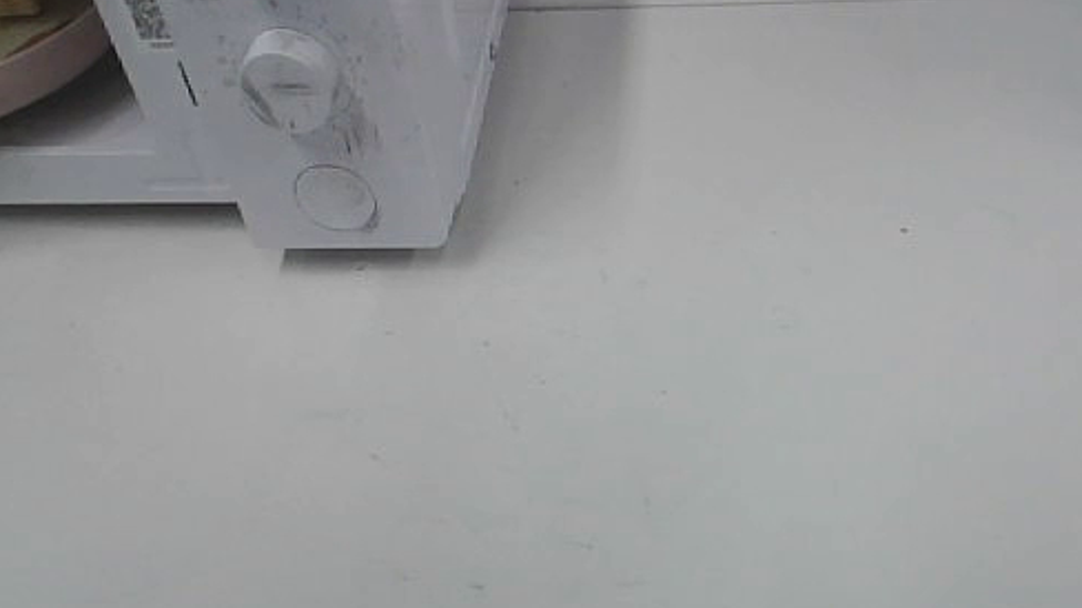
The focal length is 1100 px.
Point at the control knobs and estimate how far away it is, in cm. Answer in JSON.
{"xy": [287, 76], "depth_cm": 43.8}
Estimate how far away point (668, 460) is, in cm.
45.5
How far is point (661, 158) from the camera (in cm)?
58.8
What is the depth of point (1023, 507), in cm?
43.2
